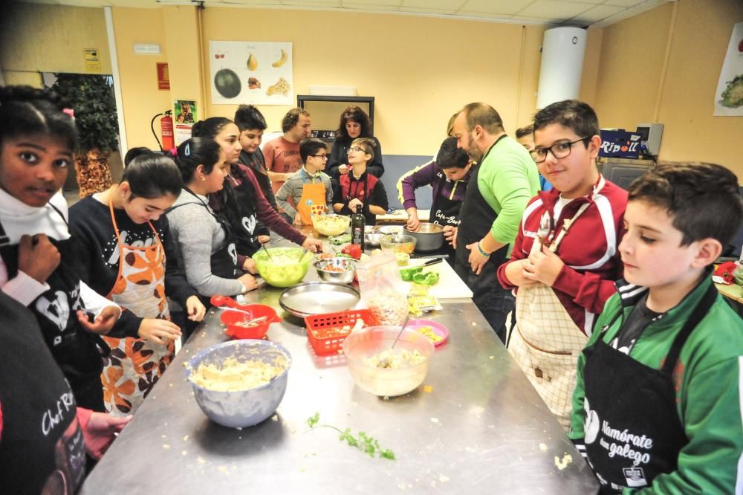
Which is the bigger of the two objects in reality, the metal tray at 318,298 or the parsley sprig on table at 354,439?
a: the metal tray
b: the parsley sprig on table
a

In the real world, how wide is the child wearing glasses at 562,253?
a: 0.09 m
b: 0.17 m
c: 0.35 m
c

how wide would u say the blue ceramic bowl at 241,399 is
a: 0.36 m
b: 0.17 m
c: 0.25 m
c

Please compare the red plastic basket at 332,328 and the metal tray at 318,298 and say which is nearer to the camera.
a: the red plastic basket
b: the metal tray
a

